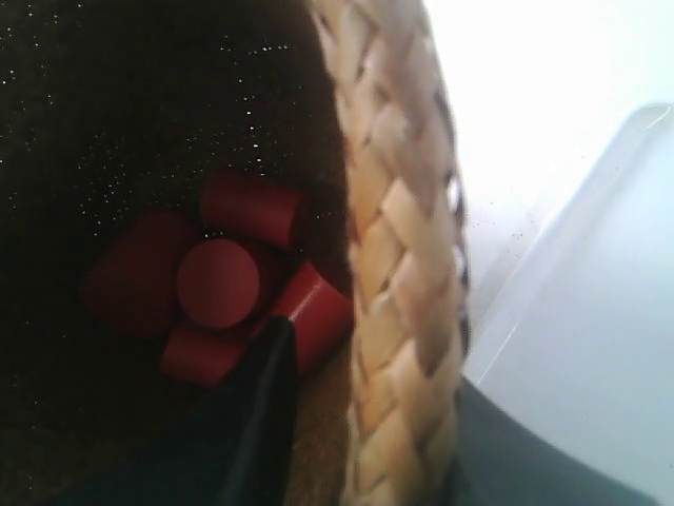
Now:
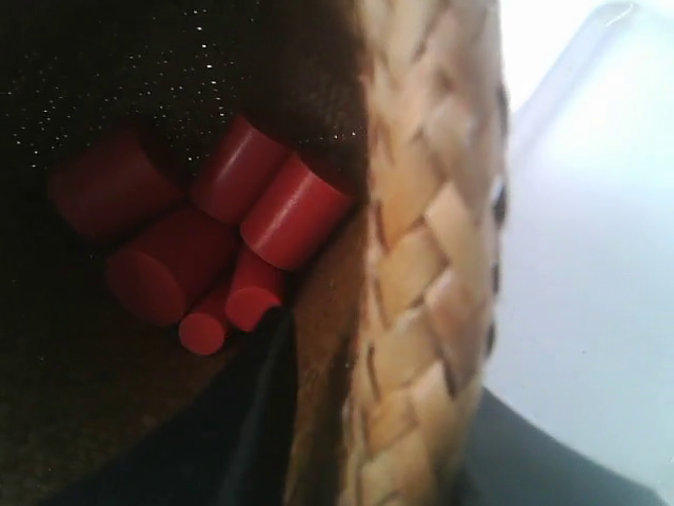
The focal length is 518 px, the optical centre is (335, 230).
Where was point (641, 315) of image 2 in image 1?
out of view
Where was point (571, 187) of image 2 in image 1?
[618, 273]
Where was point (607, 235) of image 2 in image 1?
[663, 322]
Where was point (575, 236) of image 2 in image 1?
[630, 323]
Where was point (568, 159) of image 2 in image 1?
[612, 246]
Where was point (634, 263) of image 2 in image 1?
out of view
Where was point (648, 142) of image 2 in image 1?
out of view
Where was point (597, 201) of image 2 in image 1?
[648, 287]
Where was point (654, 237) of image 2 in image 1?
out of view
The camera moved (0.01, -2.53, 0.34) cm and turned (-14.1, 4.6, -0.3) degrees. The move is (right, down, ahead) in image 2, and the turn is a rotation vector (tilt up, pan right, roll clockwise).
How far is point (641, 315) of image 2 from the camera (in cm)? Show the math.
In image 1: out of view, so can't triangulate
Estimated depth ~ 29.6 cm
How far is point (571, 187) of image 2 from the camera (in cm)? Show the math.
In image 1: (618, 273)
Lens distortion: small
With the camera's turn undone = (618, 273) rotated by (14.1, -4.6, 0.3) degrees = (569, 147)
Parallax in y = 147 - 187 = -40 px
Pixels from centre = 147 - 230 = -83 px
Depth = (focal length * move down - pixels from centre * move ahead) / parallax = (518 * (-2.53) - (-83) * 0.34) / (-40) = (-1310.54 - (-28.22)) / (-40) = -1282.32 / (-40) = 32.1 cm
